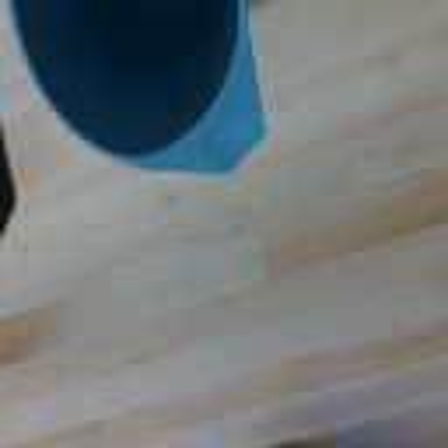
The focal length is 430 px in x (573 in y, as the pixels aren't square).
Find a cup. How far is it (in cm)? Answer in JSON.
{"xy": [131, 78], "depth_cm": 20.0}
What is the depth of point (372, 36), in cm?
24.8
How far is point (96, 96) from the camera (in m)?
0.175
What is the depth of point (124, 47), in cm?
21.4
